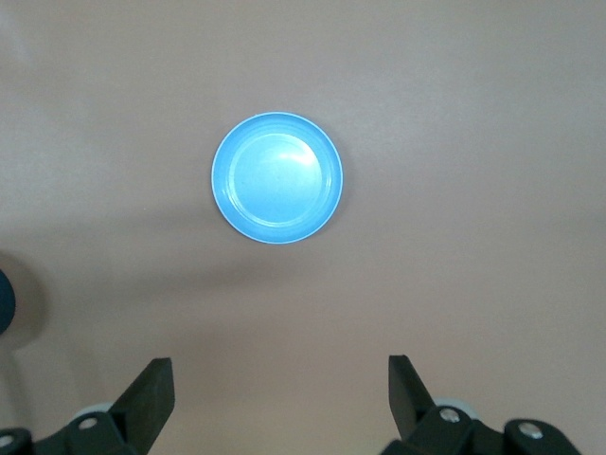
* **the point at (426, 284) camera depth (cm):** 60.9
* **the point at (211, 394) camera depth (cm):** 63.1
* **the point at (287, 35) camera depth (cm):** 53.5
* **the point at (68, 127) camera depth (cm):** 55.3
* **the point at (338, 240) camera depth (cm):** 59.4
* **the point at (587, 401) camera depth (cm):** 65.4
